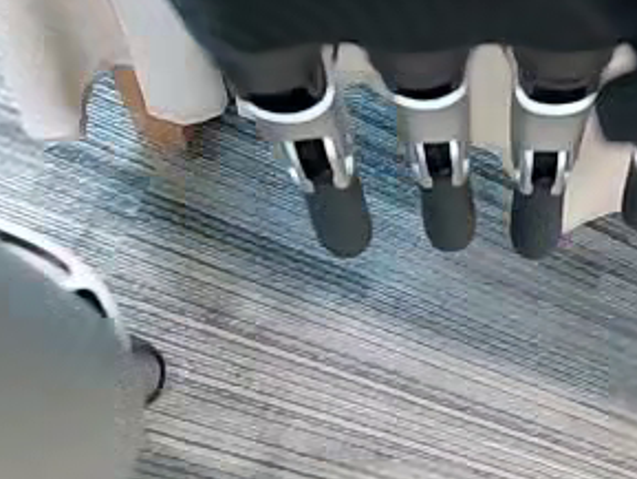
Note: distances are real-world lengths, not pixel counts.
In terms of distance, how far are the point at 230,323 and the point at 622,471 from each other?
373mm

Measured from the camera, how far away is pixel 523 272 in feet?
1.90

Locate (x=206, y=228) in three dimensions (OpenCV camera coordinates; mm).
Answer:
(-84, -7, 569)

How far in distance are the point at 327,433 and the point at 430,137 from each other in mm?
436

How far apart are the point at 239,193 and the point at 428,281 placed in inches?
6.67

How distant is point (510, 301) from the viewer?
22.68 inches

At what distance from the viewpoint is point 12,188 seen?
22.07 inches

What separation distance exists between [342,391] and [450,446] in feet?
0.35

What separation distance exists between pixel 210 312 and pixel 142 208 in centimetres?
9.3

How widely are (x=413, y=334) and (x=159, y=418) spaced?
8.13 inches

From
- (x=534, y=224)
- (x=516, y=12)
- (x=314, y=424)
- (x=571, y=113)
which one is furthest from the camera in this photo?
(x=314, y=424)

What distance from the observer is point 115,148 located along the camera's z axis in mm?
570

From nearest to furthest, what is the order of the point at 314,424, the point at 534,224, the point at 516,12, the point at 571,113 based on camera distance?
the point at 516,12
the point at 571,113
the point at 534,224
the point at 314,424

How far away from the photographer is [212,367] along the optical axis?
1.819 ft

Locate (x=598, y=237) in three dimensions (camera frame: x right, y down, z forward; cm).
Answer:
(25.7, -0.4, 58.6)

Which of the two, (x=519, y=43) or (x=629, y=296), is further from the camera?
(x=629, y=296)

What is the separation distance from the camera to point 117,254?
56.0cm

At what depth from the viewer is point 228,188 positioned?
57.3 centimetres

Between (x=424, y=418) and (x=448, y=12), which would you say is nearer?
(x=448, y=12)

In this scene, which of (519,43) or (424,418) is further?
(424,418)

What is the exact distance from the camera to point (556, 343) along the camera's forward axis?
22.55 inches

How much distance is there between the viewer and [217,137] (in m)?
0.58

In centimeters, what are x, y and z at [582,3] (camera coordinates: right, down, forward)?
(2.5, -2.3, 6.2)
